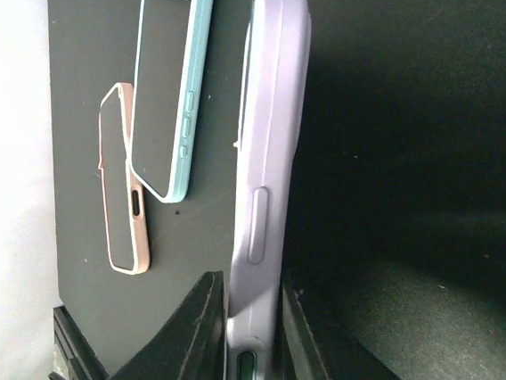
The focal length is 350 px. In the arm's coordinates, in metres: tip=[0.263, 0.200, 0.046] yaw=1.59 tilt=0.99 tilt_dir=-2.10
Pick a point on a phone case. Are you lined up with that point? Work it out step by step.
Phone case: at (277, 45)
Where the gripper would land, going straight down: (343, 263)
Offset right in the image ≈ 0.022 m (measured parallel to the ground, though from here the point appears left of the landing spot)
Offset up in the image ≈ 0.059 m
Image right, in the arm's axes = (cos(yaw), sin(yaw)) = (cos(1.59), sin(1.59)) = (-0.019, 1.000)
Image up, in the arm's axes = (-sin(yaw), cos(yaw)) = (-1.000, -0.019)
Move = offset right × image right + offset up × image up = 0.022 × (-0.019, 1.000) + 0.059 × (-1.000, -0.019) = (-0.059, 0.021) m
Goal = tip + move = (0.263, 0.200) + (-0.059, 0.021) = (0.204, 0.221) m
Distance to move = √((-0.059)² + 0.021²) = 0.063 m
Lined up (within 0.02 m)? 0.063 ≥ 0.02, so no
